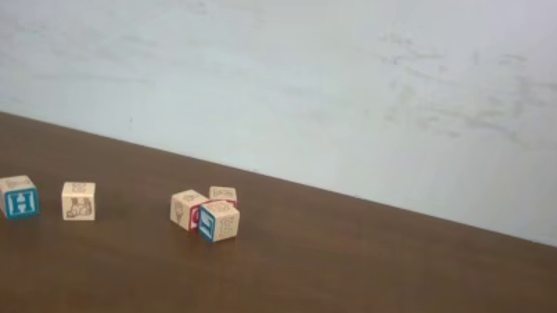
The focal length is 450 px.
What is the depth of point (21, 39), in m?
0.638
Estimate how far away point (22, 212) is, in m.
0.452
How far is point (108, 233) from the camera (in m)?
0.453
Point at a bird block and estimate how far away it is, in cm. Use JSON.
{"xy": [14, 189], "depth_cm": 43.9}
